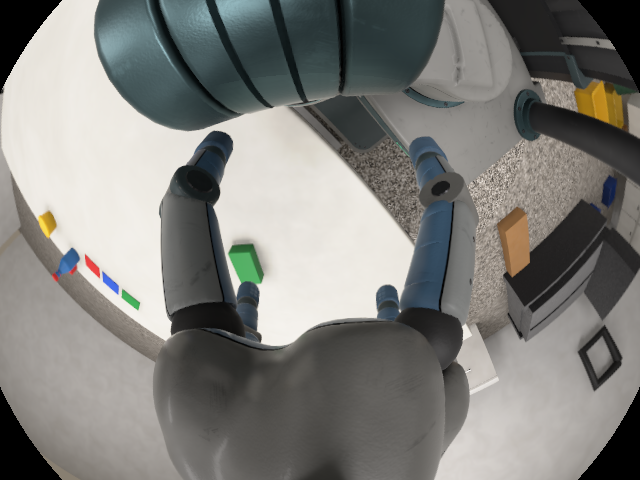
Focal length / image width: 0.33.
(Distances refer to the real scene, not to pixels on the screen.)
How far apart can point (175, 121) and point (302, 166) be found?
0.912 ft

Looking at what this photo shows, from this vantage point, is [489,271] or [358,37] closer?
[358,37]

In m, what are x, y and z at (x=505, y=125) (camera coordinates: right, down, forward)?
(0.282, -0.174, 0.200)

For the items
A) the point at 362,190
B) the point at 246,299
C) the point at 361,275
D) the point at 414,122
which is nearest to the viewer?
the point at 246,299

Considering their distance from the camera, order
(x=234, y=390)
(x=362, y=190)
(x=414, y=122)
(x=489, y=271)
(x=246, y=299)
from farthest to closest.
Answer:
(x=489, y=271), (x=362, y=190), (x=414, y=122), (x=246, y=299), (x=234, y=390)

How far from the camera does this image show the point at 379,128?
0.726 meters

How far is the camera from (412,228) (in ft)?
4.205

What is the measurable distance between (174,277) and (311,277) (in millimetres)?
429

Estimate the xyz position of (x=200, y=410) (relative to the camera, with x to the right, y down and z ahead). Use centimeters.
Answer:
(-2.3, 3.3, 2.7)

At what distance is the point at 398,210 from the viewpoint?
1210 mm

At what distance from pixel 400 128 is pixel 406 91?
5.0 cm

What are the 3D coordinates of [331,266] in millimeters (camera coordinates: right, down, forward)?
(25, 57, 451)

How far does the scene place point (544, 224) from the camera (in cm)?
121.0

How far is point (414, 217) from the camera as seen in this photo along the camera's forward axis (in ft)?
4.051

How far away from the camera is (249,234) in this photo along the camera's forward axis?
1.329 feet

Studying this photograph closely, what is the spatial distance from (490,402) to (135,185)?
4.053m

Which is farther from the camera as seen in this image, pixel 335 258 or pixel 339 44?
pixel 335 258

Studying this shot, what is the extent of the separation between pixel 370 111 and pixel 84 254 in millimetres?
1056

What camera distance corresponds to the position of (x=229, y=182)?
34.2 centimetres

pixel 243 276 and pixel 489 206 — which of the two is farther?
pixel 489 206

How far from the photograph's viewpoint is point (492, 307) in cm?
189.8

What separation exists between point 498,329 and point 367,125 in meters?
3.606

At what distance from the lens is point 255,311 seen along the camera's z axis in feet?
0.523
